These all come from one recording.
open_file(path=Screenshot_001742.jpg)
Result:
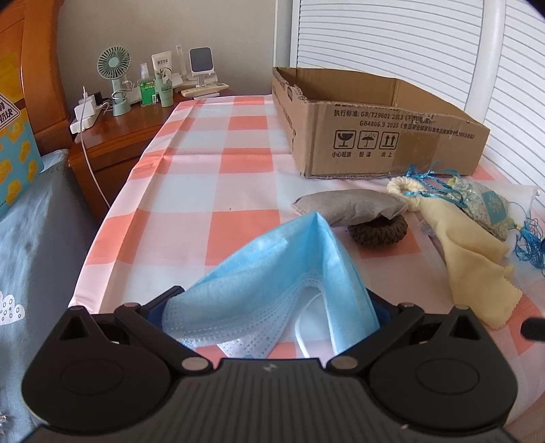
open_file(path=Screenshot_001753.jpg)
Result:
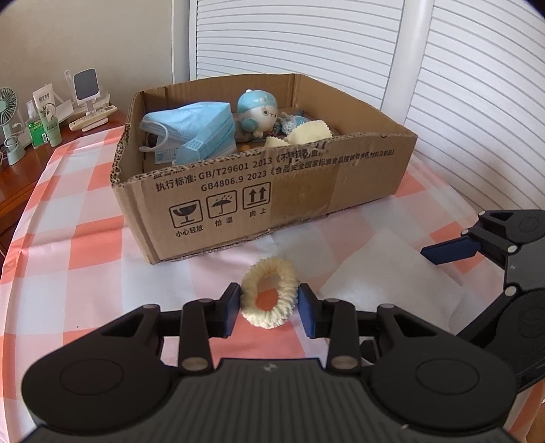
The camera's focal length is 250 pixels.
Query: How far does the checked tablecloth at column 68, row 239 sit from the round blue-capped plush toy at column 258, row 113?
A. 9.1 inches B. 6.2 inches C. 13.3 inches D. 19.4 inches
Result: A
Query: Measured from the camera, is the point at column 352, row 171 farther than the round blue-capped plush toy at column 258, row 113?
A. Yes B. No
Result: B
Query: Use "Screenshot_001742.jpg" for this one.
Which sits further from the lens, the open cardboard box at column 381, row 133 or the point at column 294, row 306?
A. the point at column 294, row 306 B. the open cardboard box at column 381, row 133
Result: B
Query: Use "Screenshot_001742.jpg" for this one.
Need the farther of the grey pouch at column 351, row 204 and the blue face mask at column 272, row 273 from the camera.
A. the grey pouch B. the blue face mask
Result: A
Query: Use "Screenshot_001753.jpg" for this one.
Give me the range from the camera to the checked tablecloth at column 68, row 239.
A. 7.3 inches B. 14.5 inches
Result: A
